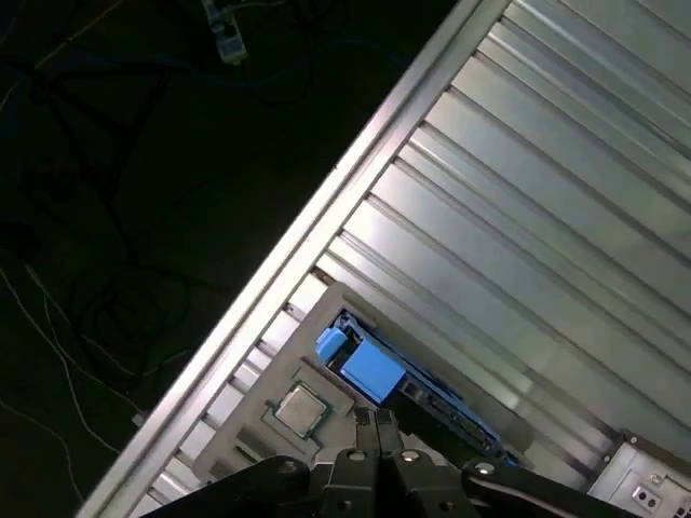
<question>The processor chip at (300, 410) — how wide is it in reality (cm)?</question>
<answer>3.4 cm</answer>
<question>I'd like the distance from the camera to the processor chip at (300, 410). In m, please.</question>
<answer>0.346 m</answer>
